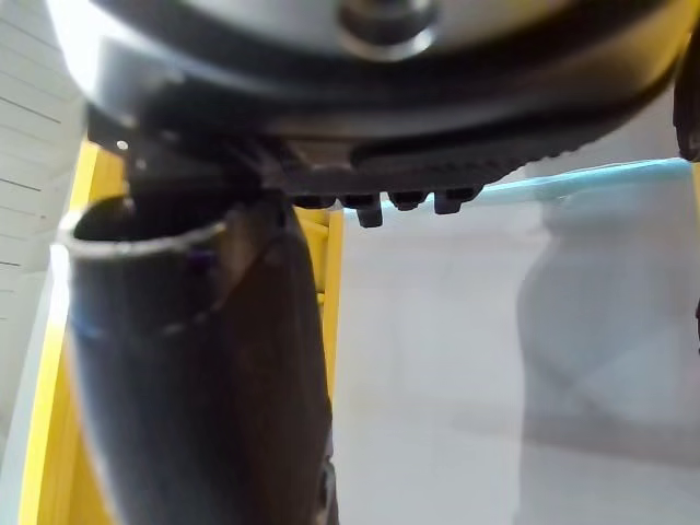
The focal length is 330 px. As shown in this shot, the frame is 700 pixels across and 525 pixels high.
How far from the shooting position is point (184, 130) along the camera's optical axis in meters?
0.05

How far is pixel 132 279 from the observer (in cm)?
3.5

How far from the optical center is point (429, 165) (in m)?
0.07

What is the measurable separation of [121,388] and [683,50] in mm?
102

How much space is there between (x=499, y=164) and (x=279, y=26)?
5.0 cm

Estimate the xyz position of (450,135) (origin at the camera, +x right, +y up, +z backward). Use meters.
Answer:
(0.016, 0.023, -0.057)

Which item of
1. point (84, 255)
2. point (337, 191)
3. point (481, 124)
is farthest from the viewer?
point (337, 191)

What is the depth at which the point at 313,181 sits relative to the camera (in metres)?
0.07

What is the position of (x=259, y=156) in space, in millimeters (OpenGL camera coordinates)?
(-16, 19, -55)

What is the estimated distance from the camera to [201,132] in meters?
0.05

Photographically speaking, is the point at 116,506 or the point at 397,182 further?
the point at 397,182

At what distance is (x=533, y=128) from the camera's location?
5.8 cm

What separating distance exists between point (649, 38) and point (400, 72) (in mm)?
39

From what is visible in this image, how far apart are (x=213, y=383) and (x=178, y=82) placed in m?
0.04

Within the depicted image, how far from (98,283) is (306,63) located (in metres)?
0.04

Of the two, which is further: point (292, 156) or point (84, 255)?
point (292, 156)

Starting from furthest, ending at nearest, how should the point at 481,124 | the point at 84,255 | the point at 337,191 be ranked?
the point at 337,191, the point at 481,124, the point at 84,255

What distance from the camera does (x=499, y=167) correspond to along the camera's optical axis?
0.243 feet

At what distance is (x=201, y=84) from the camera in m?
0.05

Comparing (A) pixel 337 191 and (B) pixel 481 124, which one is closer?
(B) pixel 481 124

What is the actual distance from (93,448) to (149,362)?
0.02m

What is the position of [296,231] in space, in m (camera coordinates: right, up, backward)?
(-0.011, 0.007, -0.063)

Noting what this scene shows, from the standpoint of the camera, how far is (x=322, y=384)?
0.07 meters
